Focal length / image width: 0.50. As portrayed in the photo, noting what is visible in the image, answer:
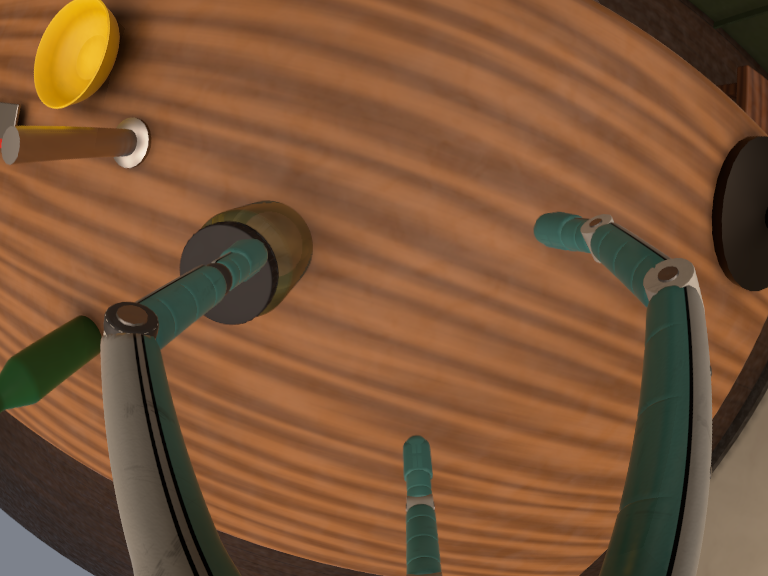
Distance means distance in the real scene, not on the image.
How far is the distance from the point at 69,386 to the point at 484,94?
28.74 inches

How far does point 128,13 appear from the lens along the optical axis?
1.005ft

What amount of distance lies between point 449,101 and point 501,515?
580 mm

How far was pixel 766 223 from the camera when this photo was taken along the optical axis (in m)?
0.326

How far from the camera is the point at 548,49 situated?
318 mm

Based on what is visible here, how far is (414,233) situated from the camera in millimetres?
384

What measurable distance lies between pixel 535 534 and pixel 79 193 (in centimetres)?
86.8

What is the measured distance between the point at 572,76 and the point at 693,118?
17.7 centimetres

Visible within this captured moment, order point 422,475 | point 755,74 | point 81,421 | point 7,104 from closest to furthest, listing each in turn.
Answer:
point 422,475
point 7,104
point 81,421
point 755,74

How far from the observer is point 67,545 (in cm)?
220.5

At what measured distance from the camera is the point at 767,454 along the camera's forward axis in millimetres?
1190

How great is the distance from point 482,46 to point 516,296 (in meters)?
0.266

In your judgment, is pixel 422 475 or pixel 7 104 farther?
pixel 7 104

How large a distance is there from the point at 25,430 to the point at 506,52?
10.485 feet

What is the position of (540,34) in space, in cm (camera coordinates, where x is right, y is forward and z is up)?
(16.2, 31.3, 26.2)

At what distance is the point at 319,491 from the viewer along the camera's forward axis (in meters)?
0.502

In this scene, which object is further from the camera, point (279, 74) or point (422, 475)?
point (279, 74)

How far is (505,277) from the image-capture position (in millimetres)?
395

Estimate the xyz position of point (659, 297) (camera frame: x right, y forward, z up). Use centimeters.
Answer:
(6.2, 7.1, -0.2)

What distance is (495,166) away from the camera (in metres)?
0.360

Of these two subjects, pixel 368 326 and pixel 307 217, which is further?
pixel 368 326

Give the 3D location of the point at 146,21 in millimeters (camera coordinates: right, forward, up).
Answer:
(-278, 312, 312)

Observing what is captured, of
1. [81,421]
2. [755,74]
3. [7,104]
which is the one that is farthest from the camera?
[755,74]
